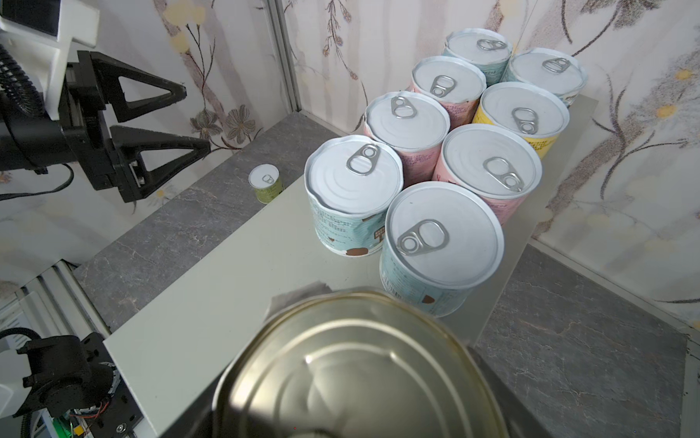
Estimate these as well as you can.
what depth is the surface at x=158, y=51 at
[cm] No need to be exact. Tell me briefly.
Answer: The depth at the surface at x=158, y=51 is 57 cm.
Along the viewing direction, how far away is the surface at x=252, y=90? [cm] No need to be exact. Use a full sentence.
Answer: From the look of it, the surface at x=252, y=90 is 79 cm from the camera.
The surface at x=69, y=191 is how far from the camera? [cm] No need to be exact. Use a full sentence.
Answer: Relative to the camera, the surface at x=69, y=191 sits at a depth of 57 cm.
